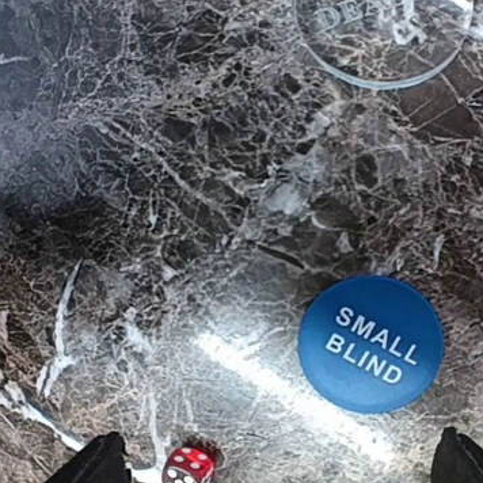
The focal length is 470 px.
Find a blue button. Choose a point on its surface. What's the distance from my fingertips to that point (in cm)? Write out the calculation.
Where the fingertips would meet: pixel (280, 463), depth ≈ 9.4 cm
Blue button: pixel (371, 348), depth ≈ 14.8 cm
Ahead = object depth - fingertip depth = 14.8 - 9.4 = 5.4 cm
Right of the fingertips ≈ 3.0 cm
Down from the fingertips ≈ -1.2 cm
Total distance = sqrt(ahead^2 + right^2 + down^2) = sqrt(5.4^2 + 3.0^2 + (-1.2)^2) = 6.3 cm
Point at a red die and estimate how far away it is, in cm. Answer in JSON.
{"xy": [187, 471], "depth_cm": 15.6}
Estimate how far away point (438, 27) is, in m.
0.138
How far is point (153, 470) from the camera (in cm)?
17.6
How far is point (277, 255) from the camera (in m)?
0.158
